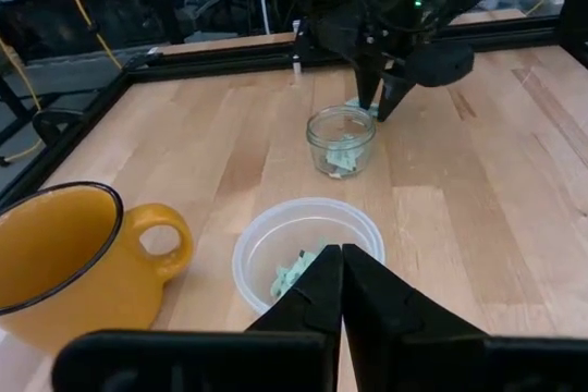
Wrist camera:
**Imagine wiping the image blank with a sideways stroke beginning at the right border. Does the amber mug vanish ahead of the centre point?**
No

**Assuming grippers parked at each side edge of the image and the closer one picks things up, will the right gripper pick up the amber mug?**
No

